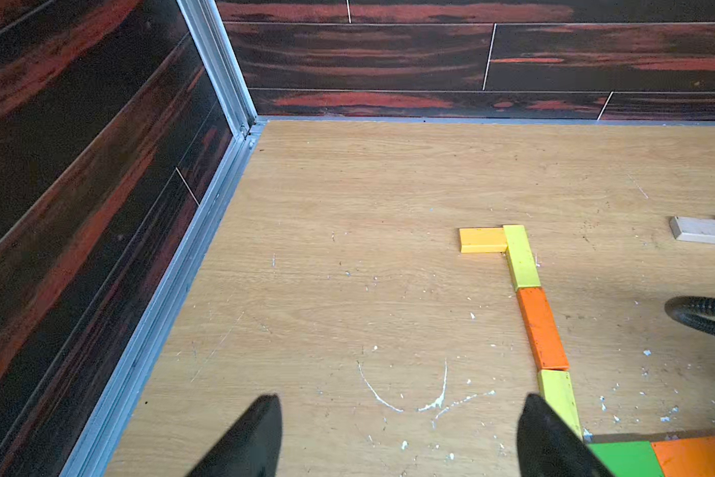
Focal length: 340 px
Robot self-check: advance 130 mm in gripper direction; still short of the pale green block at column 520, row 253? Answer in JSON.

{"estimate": true}

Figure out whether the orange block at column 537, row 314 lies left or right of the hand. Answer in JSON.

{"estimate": "right"}

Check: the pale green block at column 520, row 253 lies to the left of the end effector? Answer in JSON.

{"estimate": false}

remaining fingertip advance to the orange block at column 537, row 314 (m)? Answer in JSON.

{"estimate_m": 0.238}

